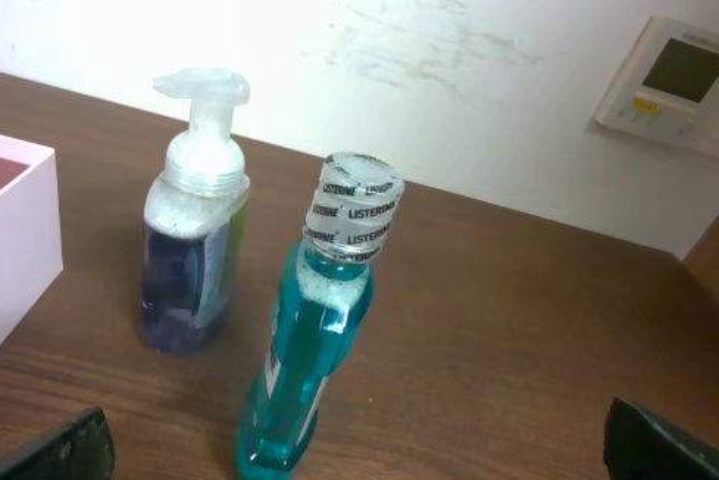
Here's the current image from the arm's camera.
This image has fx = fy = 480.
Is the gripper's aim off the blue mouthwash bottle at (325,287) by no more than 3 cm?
yes

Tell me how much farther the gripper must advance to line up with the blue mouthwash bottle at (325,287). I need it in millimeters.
92 mm

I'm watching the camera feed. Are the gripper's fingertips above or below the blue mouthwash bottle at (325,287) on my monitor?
below

